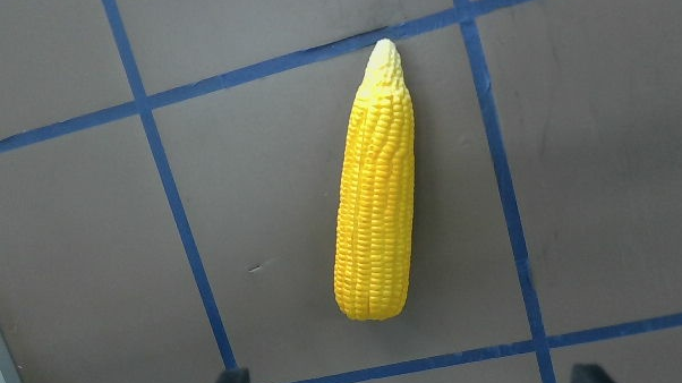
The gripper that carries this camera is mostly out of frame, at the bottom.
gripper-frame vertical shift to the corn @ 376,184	4 cm up.
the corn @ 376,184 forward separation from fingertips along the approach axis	17 cm.
